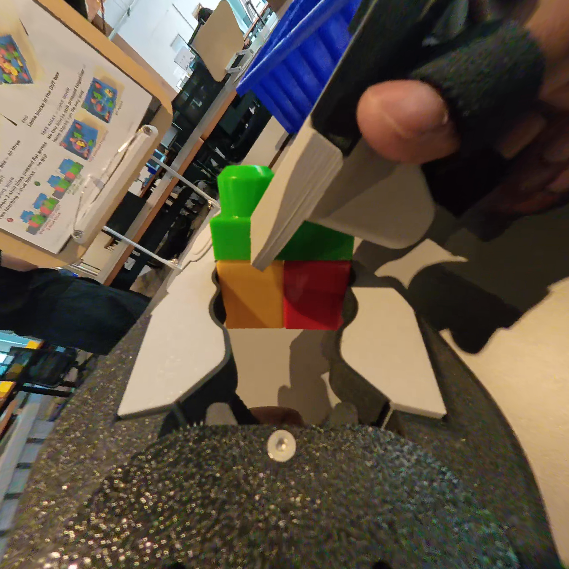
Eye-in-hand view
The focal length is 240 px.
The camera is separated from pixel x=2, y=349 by 4321 mm.
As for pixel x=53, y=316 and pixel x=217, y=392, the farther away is pixel x=53, y=316.
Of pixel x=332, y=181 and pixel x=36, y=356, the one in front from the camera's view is pixel x=332, y=181.
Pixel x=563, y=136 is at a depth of 82 mm.
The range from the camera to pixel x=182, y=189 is 1478 mm.
